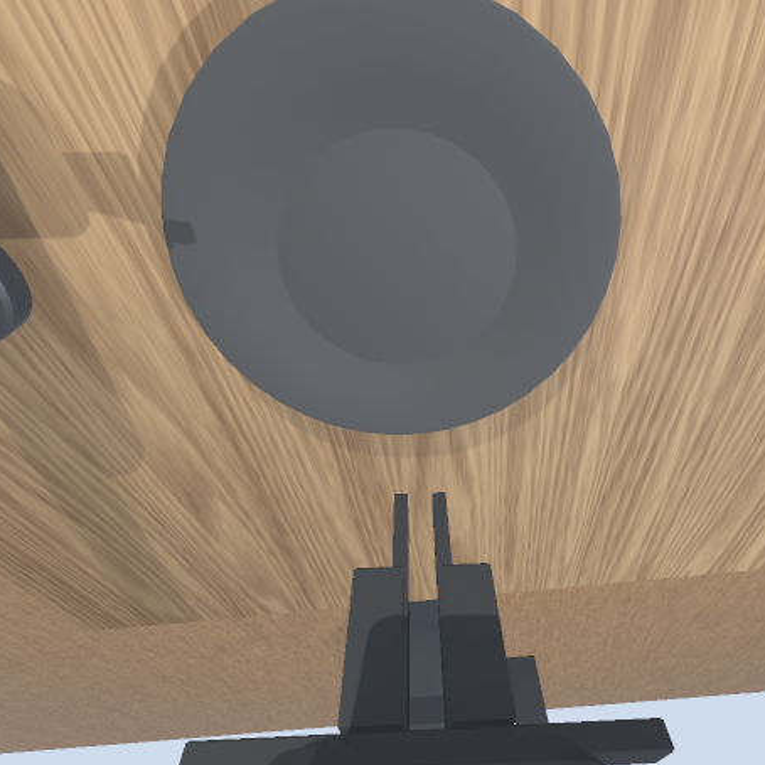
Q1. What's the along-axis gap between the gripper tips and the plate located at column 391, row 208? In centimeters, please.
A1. 17.5 centimeters

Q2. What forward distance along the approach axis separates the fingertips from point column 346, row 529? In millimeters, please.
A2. 184 millimeters

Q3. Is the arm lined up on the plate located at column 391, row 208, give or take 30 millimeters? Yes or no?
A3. no

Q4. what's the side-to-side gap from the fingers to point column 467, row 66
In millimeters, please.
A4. 28 millimeters right

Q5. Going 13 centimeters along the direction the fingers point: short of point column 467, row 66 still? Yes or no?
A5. yes

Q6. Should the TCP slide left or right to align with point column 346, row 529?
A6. left

